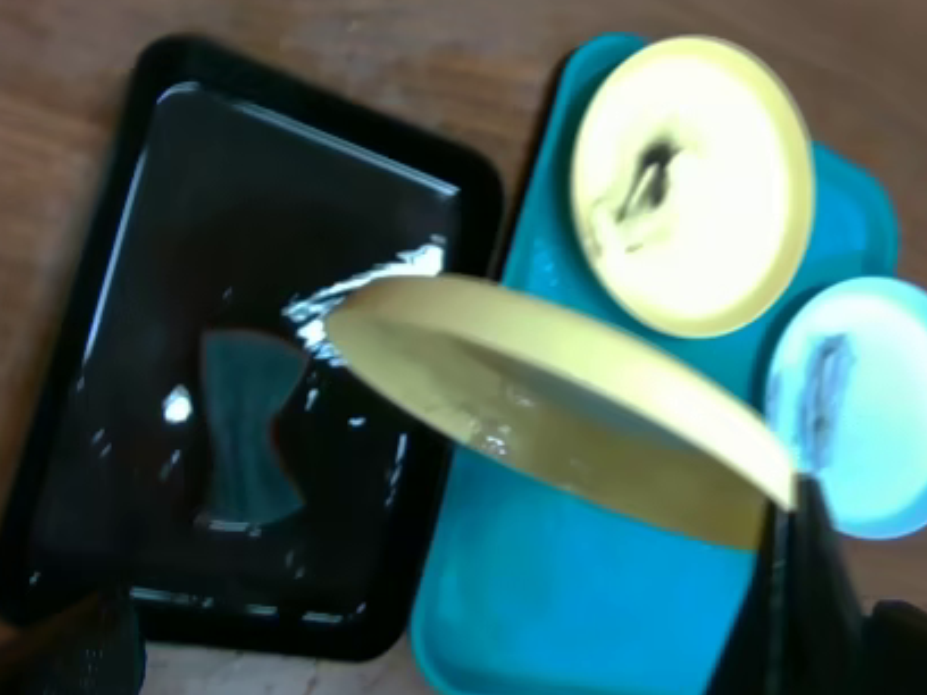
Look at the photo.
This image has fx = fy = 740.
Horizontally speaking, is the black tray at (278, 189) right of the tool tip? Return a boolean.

False

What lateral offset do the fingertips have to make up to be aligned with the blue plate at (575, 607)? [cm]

Right: 4.8 centimeters

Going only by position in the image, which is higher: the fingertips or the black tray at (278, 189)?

The black tray at (278, 189)

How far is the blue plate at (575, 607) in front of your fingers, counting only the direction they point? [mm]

275 millimeters

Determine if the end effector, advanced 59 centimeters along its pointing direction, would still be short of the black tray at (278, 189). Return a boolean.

False

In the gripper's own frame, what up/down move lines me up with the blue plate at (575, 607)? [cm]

Down: 26.2 centimeters

